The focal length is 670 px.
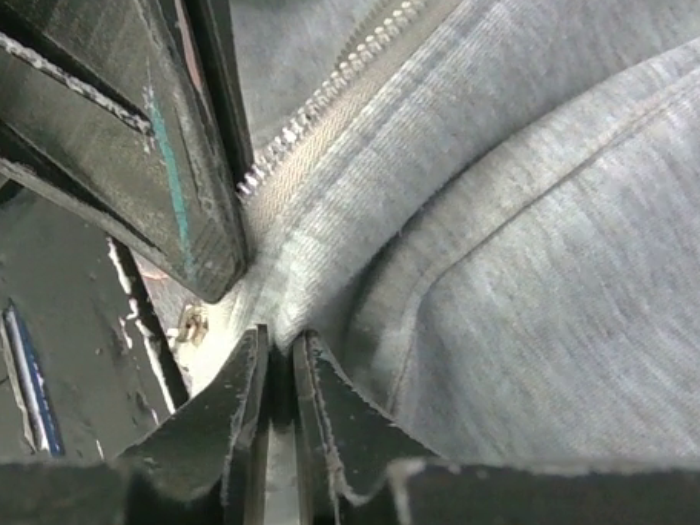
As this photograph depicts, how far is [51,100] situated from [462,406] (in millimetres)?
124

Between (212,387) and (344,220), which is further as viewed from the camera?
(344,220)

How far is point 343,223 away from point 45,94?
0.221 feet

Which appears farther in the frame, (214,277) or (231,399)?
(214,277)

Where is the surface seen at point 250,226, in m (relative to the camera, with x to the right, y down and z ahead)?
(-0.021, -0.008, 0.141)

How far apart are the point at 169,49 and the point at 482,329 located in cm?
10.3

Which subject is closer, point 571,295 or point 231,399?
point 231,399

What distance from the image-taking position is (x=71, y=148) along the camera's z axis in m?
0.134

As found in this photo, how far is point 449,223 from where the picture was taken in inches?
7.00

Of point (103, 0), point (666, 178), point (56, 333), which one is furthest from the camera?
point (56, 333)

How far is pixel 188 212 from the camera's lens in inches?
5.20

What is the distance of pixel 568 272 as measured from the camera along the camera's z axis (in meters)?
0.171

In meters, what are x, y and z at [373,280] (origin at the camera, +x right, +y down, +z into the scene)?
(0.006, 0.004, 0.170)

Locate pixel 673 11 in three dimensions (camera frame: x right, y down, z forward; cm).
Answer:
(8.2, -6.4, 17.8)

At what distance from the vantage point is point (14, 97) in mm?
134

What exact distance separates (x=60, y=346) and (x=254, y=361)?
184 millimetres

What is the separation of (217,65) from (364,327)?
0.240 ft

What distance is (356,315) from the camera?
0.548 feet

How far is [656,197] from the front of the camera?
0.167 metres

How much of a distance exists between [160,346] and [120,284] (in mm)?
36

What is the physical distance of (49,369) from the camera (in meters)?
0.271

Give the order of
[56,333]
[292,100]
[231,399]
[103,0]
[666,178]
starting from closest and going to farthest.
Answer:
[231,399] → [103,0] → [666,178] → [292,100] → [56,333]

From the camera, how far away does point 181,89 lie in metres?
0.124
